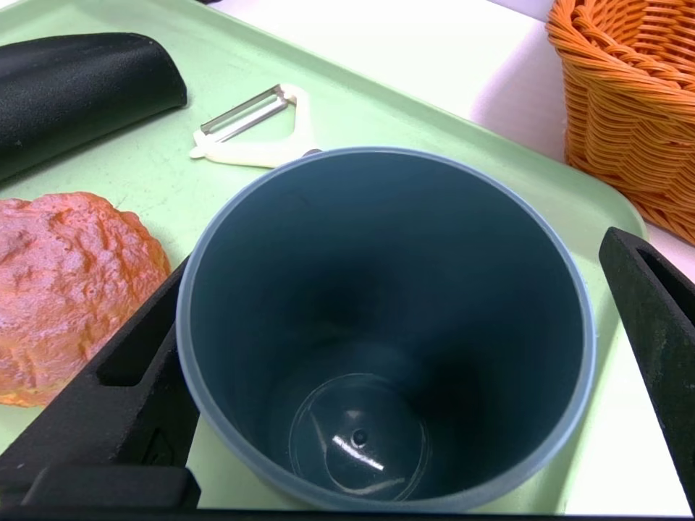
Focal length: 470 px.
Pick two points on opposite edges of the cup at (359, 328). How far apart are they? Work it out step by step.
Real size ≈ 6.6 cm
Opposite edges: (176, 326), (593, 332)
Size in pixels = √((593 − 176)² + (332 − 326)²) = 417 px
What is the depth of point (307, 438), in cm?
16.1
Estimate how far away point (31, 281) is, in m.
0.13
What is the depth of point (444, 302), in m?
0.13
